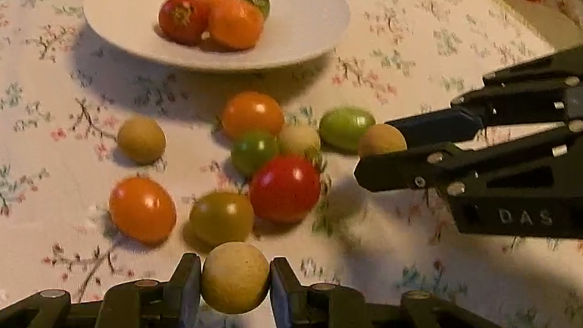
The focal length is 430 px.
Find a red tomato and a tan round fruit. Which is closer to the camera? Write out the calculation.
Red tomato: at (286, 185), depth ~ 21.2 cm
Tan round fruit: at (235, 271), depth ~ 14.1 cm
Compare the depths: 14.1 < 21.2
Answer: tan round fruit
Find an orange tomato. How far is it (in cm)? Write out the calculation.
Location: (142, 209)
Endpoints: (110, 194), (174, 223)
Span in the image = sqrt((174 - 110)**2 + (223 - 194)**2) = 70 px
Real span ~ 3.5 cm
Distance from the camera = focal length * real span / span in the image = 430 * 3.5 / 70 = 21.5 cm
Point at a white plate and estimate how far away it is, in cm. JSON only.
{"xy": [309, 15], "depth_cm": 34.2}
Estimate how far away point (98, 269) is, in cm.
20.3
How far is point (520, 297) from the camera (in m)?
0.194
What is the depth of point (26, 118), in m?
0.268
